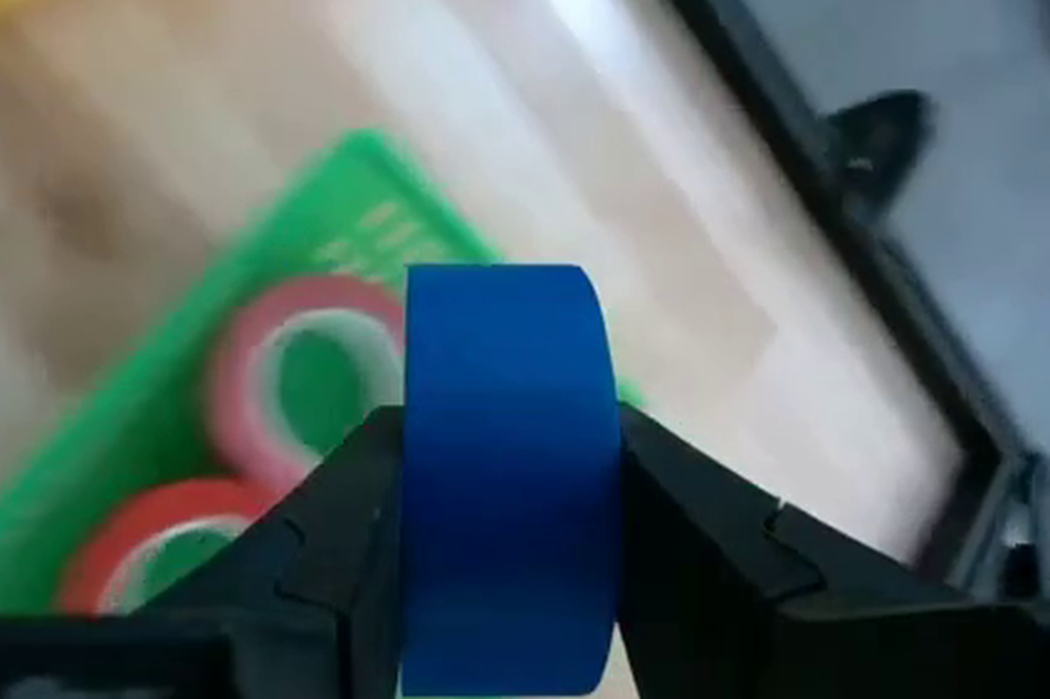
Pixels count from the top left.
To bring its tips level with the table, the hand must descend 13.1 cm.
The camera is 22.5 cm above the table.
